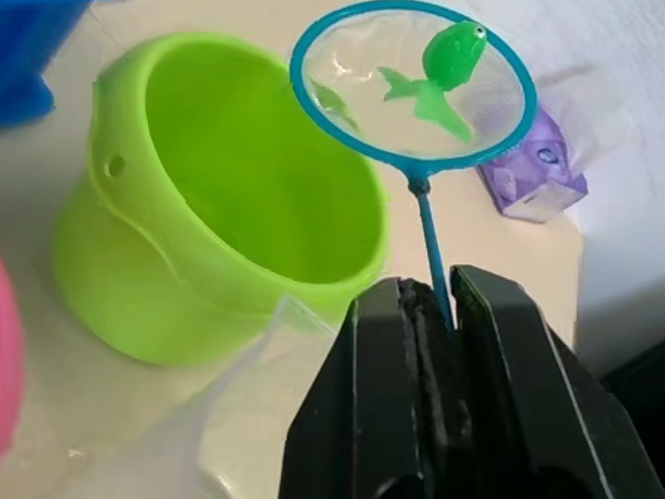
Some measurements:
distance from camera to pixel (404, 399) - 6.1 cm
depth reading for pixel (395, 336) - 6.9 cm
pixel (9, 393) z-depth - 13.2 cm
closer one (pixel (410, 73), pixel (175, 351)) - pixel (410, 73)
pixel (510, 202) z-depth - 50.9 cm
